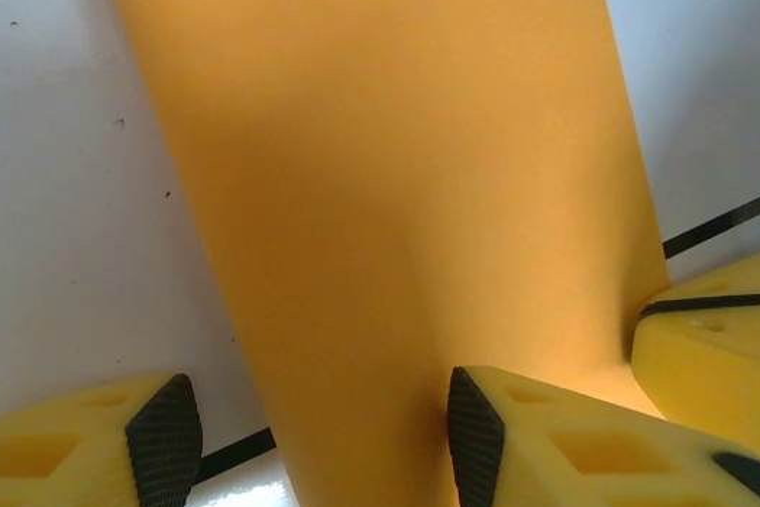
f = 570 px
The side offset from the fingertips to the little seen at (384, 151) works out to 1.1 centimeters to the right.
The remaining forward travel before the fingers are even with the little seen at (384, 151) is 2.1 centimeters.
Depth aside, aligning with the paper seen at (319, 448) needs a move of 0.0 centimeters to the right and 0.9 centimeters down.
